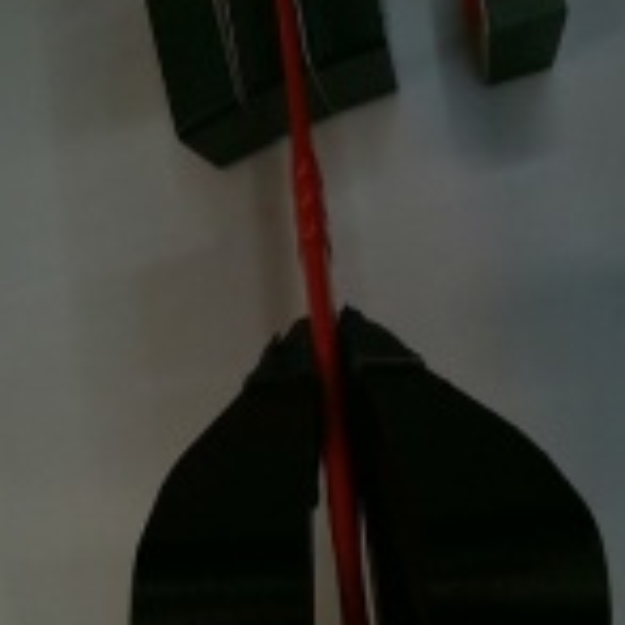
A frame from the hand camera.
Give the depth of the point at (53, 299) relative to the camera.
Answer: 24 cm
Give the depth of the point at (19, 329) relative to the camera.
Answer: 24 cm
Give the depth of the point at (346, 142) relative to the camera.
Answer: 22 cm
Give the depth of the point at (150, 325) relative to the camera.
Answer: 23 cm
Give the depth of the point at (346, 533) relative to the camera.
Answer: 10 cm
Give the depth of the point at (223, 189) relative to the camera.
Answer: 23 cm
